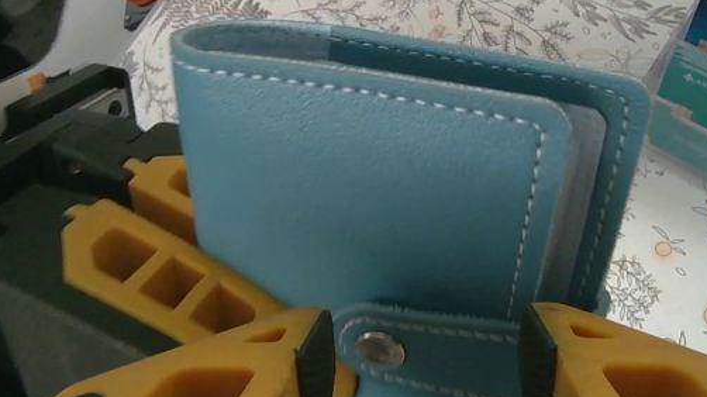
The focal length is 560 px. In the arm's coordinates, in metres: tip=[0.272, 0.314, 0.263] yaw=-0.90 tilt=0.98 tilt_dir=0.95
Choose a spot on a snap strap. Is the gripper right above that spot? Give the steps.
Snap strap: pixel (437, 351)
Spot straight below the gripper: (441, 337)
Gap right in the picture ≈ -0.003 m
Gap up in the picture ≈ -0.002 m
Picture right, in the arm's axes = (cos(yaw), sin(yaw)) = (cos(-0.90), sin(-0.90)) = (0.622, -0.783)
Picture up, in the arm's axes = (-sin(yaw), cos(yaw)) = (0.783, 0.622)
Move = gap right × picture right + gap up × picture up = -0.003 × (0.622, -0.783) + (-0.002) × (0.783, 0.622) = (-0.003, 0.001) m
Goal = tip + move = (0.272, 0.314) + (-0.003, 0.001) = (0.269, 0.315) m
Distance to move = √((-0.003)² + 0.001²) = 0.003 m
Lined up (within 0.02 m)? 0.003 < 0.02, so yes
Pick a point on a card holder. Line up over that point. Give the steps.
Card holder: pixel (380, 175)
Spot straight below the gripper: (441, 337)
Gap right in the picture ≈ -0.001 m
Gap up in the picture ≈ 0.023 m
Picture right, in the arm's axes = (cos(yaw), sin(yaw)) = (cos(-0.90), sin(-0.90)) = (0.622, -0.783)
Picture up, in the arm's axes = (-sin(yaw), cos(yaw)) = (0.783, 0.622)
Move = gap right × picture right + gap up × picture up = -0.001 × (0.622, -0.783) + 0.023 × (0.783, 0.622) = (0.017, 0.015) m
Goal = tip + move = (0.272, 0.314) + (0.017, 0.015) = (0.289, 0.329) m
Distance to move = √(0.017² + 0.015²) = 0.023 m
Lined up before the move (within 0.02 m)? 0.023 ≥ 0.02, so no
